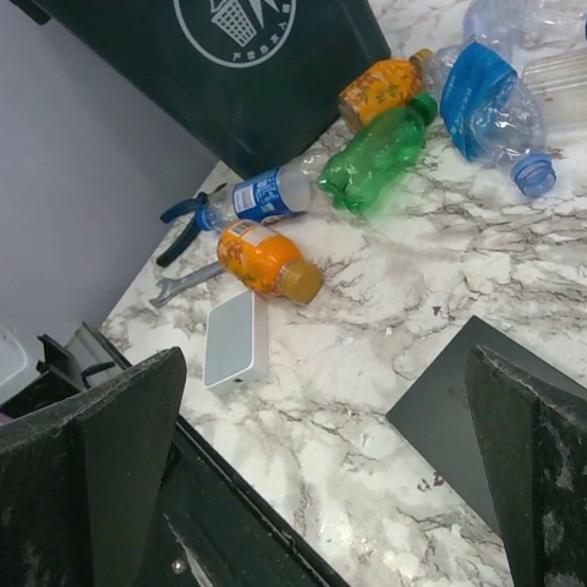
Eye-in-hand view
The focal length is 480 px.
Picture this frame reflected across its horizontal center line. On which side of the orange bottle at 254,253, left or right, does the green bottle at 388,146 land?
Right.
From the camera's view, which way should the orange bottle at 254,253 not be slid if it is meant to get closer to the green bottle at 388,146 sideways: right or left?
Left.
